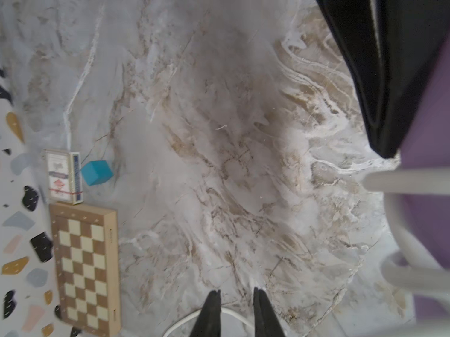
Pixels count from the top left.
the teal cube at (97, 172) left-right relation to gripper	left
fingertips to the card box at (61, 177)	0.41m
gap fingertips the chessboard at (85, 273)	0.40m
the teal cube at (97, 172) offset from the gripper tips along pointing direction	0.24m
